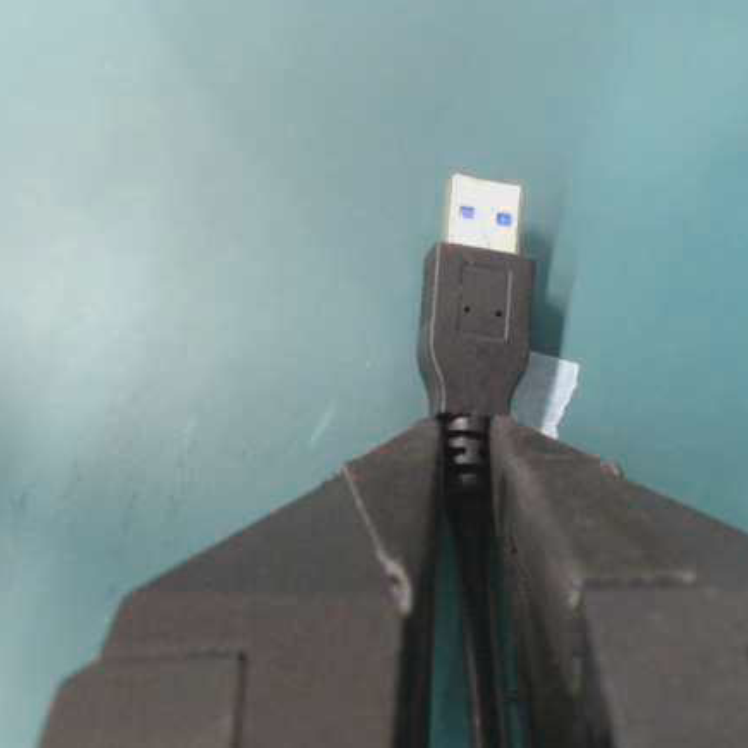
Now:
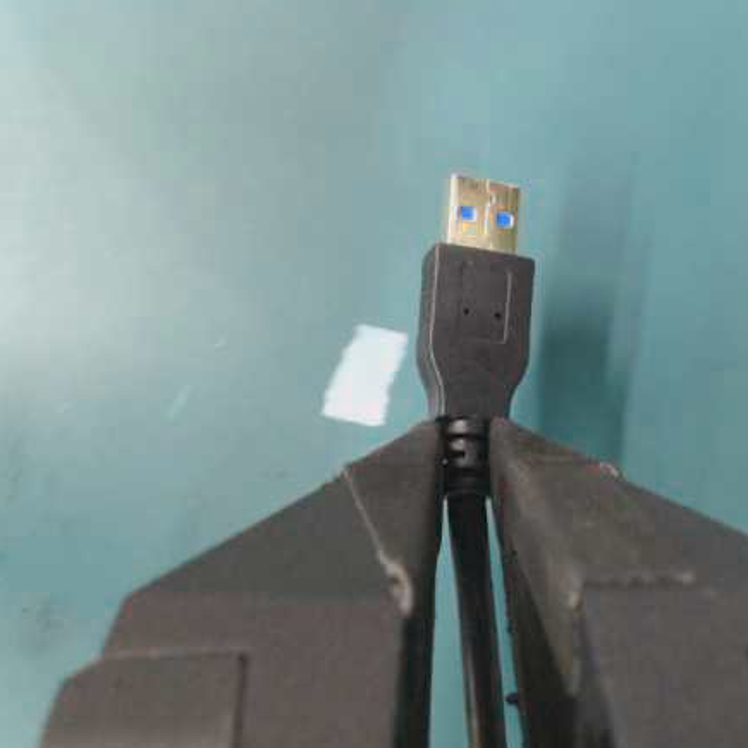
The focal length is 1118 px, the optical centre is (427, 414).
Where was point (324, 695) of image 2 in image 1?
on the gripper
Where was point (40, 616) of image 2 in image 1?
hidden
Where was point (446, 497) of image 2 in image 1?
moved
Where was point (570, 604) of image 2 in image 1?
on the gripper
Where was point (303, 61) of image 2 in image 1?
out of view
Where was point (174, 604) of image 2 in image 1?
on the gripper
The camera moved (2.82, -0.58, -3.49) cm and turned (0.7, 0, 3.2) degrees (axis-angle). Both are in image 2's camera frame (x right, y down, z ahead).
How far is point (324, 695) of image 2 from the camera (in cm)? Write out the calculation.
In image 1: it moves with the camera, so can't triangulate
Estimated depth ≈ 7.8 cm
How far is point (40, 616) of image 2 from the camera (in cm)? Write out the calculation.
In image 1: hidden, so can't triangulate
Estimated depth ≈ 19.3 cm
